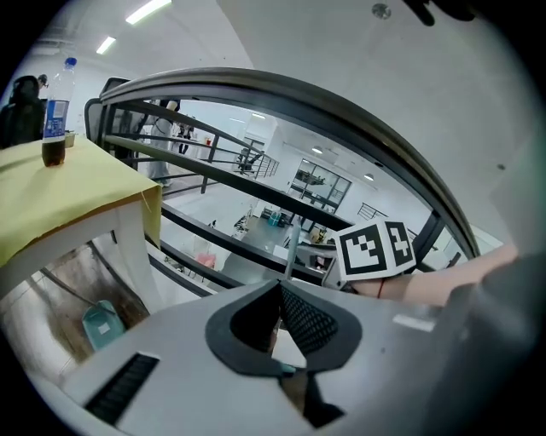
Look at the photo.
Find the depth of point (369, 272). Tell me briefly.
119 mm from the camera.
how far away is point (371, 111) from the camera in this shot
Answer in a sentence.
Its depth is about 172 mm.
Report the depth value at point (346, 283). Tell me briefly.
Maybe 144 mm.
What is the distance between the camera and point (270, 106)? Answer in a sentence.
I'd estimate 206 mm.
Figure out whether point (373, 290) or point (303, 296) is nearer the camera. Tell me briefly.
Point (303, 296), it seems.
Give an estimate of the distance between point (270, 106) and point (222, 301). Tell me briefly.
Estimated: 304 mm.
